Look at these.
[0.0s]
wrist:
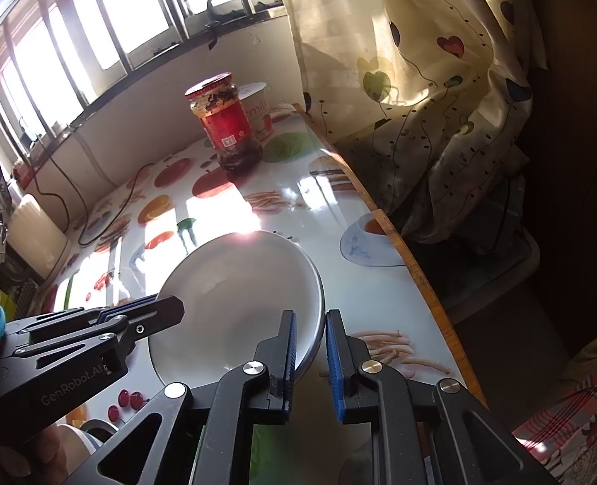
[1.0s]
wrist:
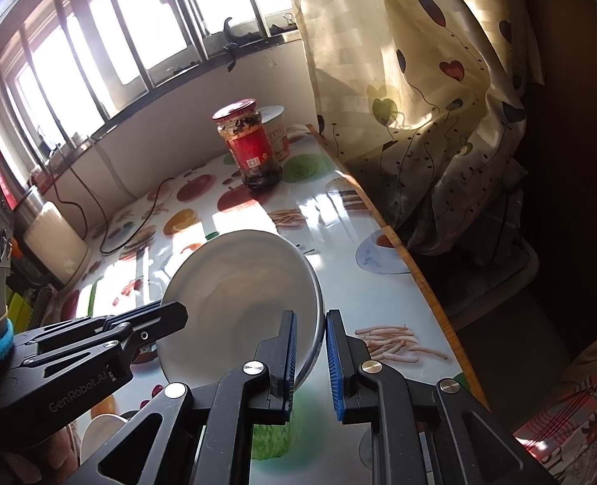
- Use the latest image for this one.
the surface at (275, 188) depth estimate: 382 mm
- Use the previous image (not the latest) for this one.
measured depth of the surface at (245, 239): 162 mm
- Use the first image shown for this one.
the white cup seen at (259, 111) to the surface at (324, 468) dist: 433 mm
